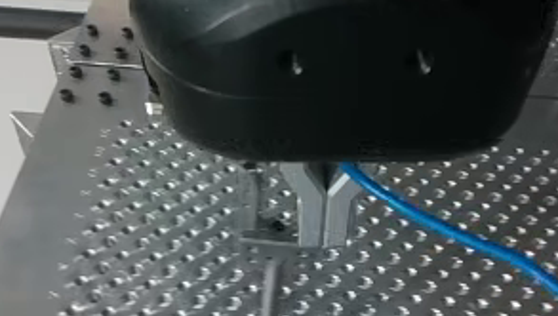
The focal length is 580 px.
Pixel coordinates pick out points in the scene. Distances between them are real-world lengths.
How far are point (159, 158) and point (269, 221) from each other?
21.1 centimetres

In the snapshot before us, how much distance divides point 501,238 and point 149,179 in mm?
242

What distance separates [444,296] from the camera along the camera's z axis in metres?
0.349

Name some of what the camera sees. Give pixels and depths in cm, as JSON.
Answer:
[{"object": "clip post", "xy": [267, 299], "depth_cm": 25.3}]

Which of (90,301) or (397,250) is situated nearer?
(90,301)

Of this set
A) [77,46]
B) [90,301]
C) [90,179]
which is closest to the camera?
[90,301]

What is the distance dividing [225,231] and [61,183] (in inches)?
4.62

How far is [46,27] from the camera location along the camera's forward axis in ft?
1.913

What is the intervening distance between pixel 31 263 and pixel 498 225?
11.89 inches

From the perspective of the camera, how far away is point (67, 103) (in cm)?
45.1

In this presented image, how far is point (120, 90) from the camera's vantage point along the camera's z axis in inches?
18.36

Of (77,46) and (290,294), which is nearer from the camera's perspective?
(290,294)

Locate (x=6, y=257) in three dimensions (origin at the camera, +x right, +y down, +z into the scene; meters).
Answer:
(-0.164, 0.060, 0.348)

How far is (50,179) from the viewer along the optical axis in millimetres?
394

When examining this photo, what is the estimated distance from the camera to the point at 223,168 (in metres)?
0.413

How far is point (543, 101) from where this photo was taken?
1.622 feet

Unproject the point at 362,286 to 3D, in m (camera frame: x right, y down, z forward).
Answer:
(0.052, 0.080, 0.353)

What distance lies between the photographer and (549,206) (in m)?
0.409
